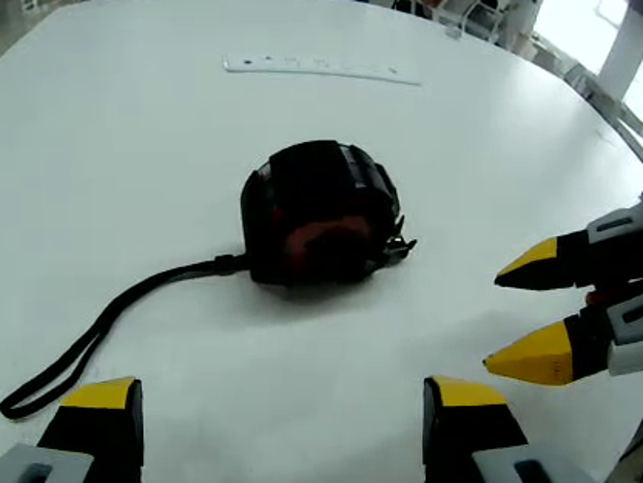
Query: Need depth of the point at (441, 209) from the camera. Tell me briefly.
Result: 28.6 cm.
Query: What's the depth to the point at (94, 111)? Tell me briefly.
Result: Close to 26.5 cm.
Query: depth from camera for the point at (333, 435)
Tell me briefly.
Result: Approximately 15.7 cm.
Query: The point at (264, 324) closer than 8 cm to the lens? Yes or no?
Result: no
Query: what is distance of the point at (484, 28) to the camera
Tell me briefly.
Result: I'd say 268.9 cm.
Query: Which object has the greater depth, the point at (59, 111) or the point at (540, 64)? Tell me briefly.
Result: The point at (540, 64), I'd say.
